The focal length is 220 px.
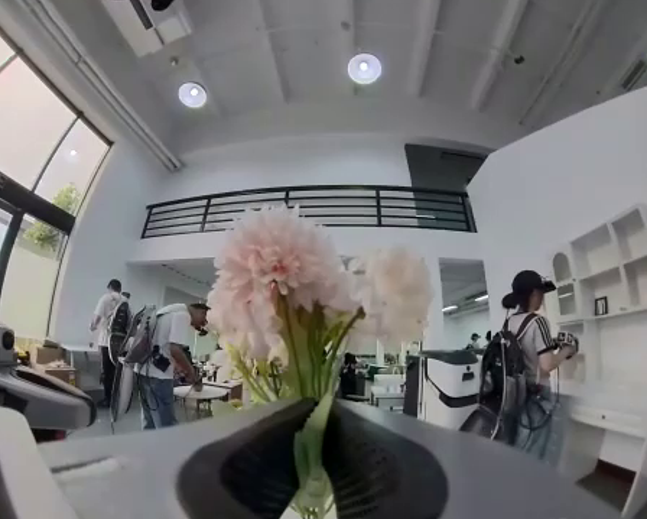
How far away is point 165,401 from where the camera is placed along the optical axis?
44.05 inches

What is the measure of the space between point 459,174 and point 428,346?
477.8 centimetres

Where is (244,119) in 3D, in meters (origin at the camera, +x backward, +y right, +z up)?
(-4.452, -1.736, 3.205)

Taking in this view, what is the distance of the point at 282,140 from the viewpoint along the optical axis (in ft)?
13.83

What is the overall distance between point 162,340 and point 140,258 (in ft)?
10.65

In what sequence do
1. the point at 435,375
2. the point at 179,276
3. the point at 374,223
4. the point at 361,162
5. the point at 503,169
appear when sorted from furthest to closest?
the point at 179,276 → the point at 361,162 → the point at 374,223 → the point at 503,169 → the point at 435,375

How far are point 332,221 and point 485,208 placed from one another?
2.36 m

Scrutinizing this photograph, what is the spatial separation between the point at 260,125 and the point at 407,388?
17.632ft

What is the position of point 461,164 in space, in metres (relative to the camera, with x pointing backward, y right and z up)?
(-5.203, 3.662, 2.644)

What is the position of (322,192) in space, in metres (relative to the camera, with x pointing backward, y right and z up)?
(-3.709, -0.011, 1.137)

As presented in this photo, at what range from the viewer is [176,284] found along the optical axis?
15.872 feet

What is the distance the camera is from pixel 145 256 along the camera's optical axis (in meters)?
3.44

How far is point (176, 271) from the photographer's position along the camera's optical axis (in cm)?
480.5

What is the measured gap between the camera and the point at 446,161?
523.8 cm

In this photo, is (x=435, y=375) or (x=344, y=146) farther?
(x=344, y=146)

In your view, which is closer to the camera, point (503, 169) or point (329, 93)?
point (503, 169)

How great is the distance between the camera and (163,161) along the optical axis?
4.11m

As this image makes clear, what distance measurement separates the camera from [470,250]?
299.6cm

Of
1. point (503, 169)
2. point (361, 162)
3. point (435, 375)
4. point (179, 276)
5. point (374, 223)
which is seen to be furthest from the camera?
point (179, 276)

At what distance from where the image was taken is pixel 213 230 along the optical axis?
3612 mm

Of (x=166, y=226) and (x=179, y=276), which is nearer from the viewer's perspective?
(x=166, y=226)

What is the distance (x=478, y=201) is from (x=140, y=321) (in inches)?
171.87

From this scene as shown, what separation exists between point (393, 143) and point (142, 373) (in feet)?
16.70
